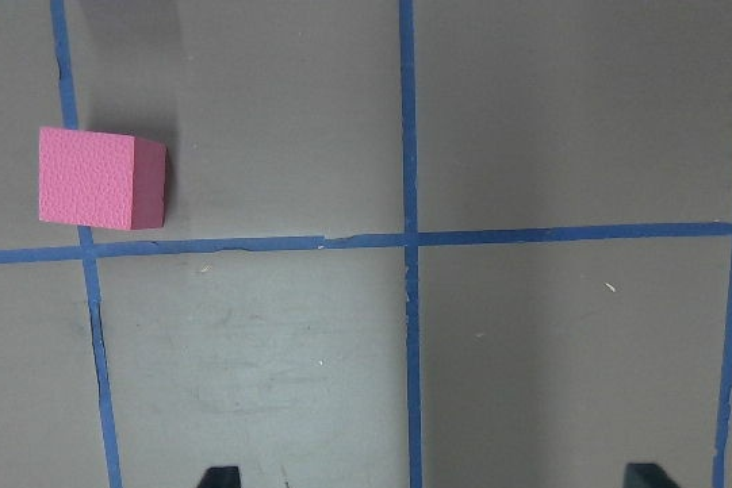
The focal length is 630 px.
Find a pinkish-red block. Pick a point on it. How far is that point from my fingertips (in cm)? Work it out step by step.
Where the fingertips would meet: at (431, 475), depth ≈ 15.9 cm
Pinkish-red block: at (99, 179), depth ≈ 39.9 cm
Ahead = object depth − fingertip depth = 39.9 − 15.9 = 24.0 cm
Right of the fingertips ≈ -19.2 cm
Down from the fingertips ≈ -12.9 cm
Straight-line distance = √(ahead² + right² + down²) = √(24.0² + (-19.2)² + (-12.9)²) = 33.3 cm
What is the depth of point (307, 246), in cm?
46.7
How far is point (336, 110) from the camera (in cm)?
44.7
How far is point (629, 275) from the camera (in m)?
0.469
